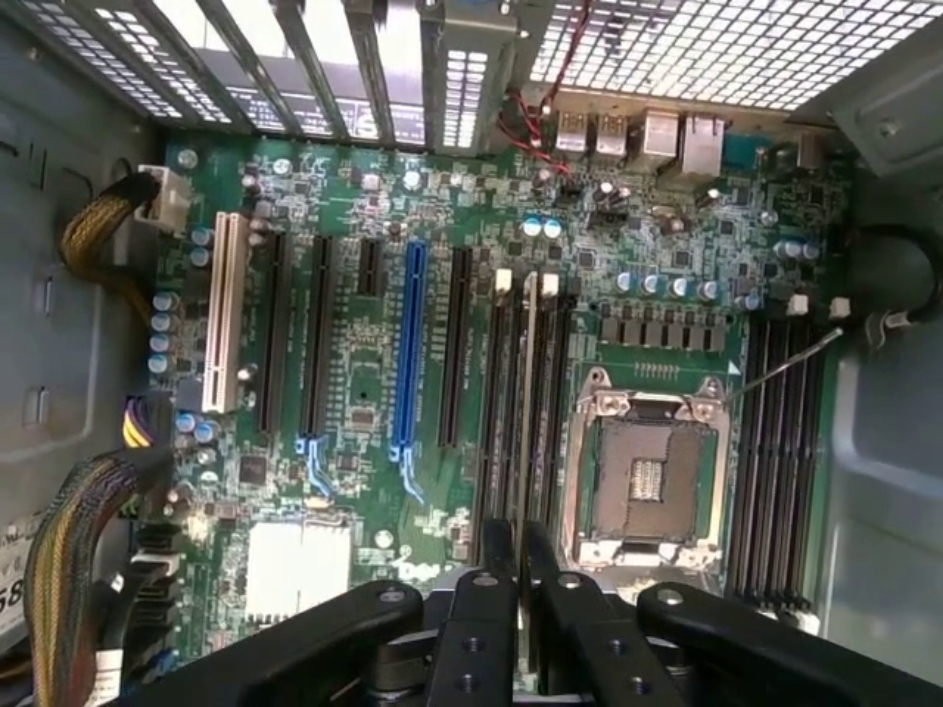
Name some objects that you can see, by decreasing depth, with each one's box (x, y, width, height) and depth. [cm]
green computer motherboard: [152, 134, 697, 527]; 26.6 cm
black cable bundle: [60, 172, 101, 152]; 19.1 cm
black cable bundle: [24, 448, 148, 259]; 18.1 cm

